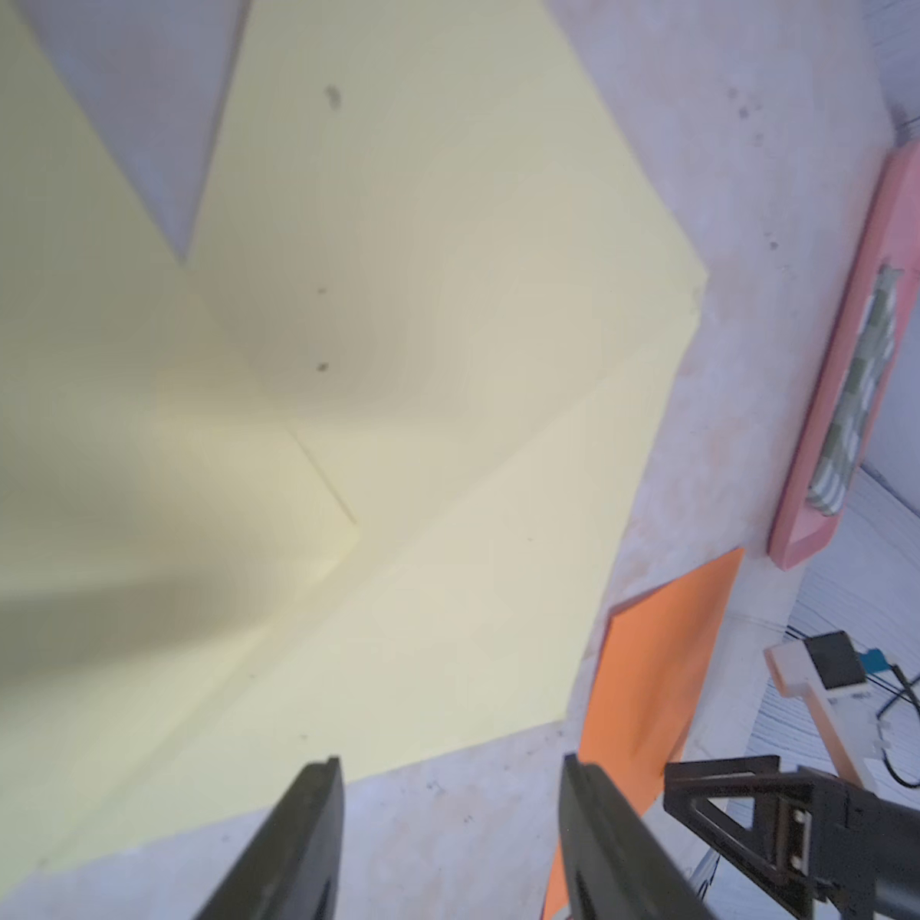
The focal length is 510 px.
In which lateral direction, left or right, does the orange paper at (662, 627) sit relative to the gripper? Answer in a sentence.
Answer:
To grasp the orange paper at (662, 627), the jaws have to slide right.
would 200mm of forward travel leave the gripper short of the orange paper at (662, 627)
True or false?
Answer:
False.
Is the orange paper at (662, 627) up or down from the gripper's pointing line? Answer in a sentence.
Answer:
For pointing at the orange paper at (662, 627), the required vertical shift in the gripper's frame is down.
